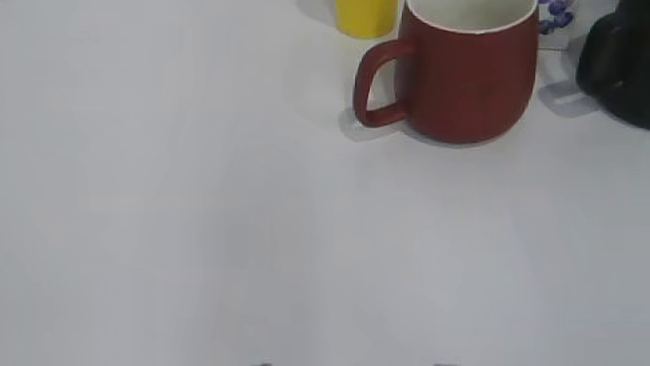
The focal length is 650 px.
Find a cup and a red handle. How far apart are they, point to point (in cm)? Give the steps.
Cup: at (465, 47), depth: about 36.8 cm
Red handle: at (385, 52), depth: about 38.5 cm
Gap in the image plane: about 4.3 cm
Depth gap = 38.5 - 36.8 = 1.7 cm
Total distance = sqrt(gap in the image plane^2 + depth gap^2) = sqrt(4.3^2 + 1.7^2) = 4.6 cm
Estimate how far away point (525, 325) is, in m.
0.33
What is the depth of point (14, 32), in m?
0.55
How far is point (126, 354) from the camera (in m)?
0.33
